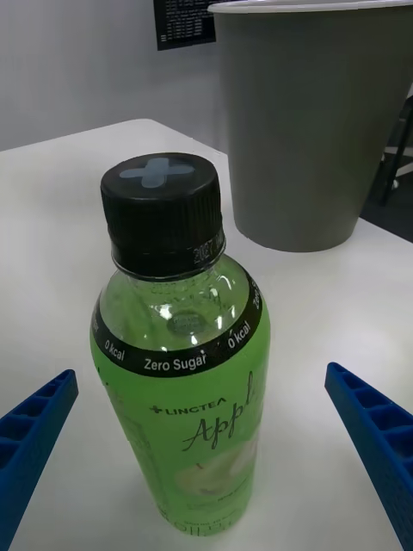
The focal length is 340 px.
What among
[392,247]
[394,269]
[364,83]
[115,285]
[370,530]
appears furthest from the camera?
[392,247]

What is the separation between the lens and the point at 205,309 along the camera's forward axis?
0.312ft

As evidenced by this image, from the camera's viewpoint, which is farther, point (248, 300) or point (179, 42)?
point (179, 42)

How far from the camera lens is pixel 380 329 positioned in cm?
30.5

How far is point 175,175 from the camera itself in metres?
0.083

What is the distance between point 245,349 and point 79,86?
1.714 m

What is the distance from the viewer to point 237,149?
358mm

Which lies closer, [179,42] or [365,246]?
[365,246]

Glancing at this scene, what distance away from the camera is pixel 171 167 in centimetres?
8.7

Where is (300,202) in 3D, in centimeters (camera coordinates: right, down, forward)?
(10.1, -7.9, 35.2)

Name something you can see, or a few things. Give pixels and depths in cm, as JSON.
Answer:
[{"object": "gray bin", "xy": [311, 130], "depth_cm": 29.7}, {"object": "plastic bottle", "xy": [181, 362], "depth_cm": 9.3}]

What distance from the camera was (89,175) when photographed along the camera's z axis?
23.48 inches

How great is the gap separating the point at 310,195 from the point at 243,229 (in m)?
0.102

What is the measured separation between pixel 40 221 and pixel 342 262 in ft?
1.340

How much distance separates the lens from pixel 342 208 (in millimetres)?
363

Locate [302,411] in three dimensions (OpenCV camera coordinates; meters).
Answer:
(0.074, 0.100, 0.250)

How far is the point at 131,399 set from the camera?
0.334 feet

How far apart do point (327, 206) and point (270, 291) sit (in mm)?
108
